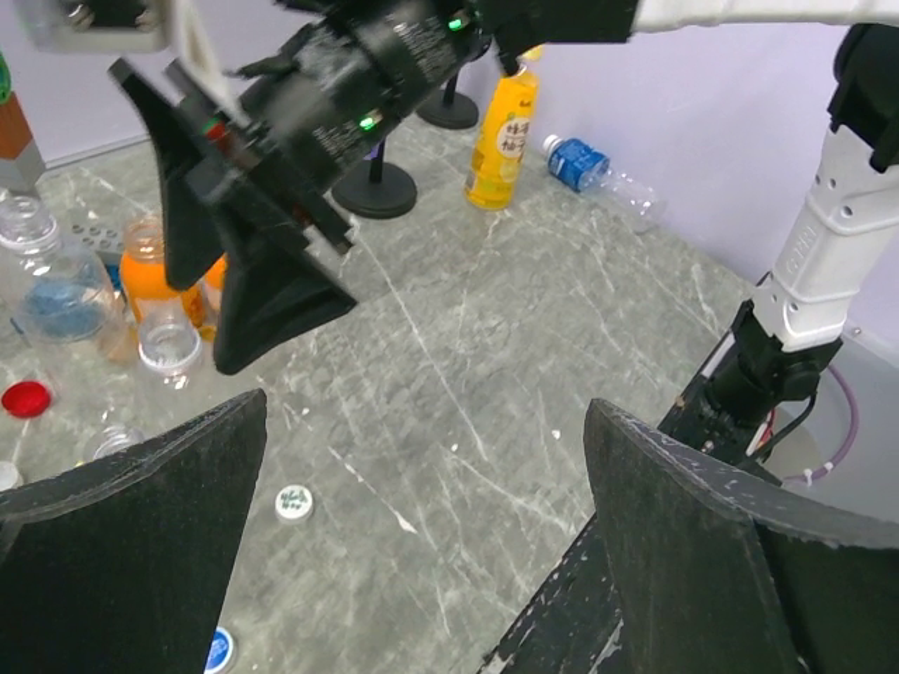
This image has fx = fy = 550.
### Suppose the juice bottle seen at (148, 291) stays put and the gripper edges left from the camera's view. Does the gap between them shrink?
yes

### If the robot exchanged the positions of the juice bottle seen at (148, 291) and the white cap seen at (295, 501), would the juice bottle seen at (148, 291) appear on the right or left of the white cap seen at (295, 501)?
right

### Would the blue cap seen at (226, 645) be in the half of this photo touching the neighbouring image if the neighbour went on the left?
yes

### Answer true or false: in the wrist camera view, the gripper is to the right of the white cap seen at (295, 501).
true

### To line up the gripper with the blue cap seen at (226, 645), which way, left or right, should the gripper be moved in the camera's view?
left

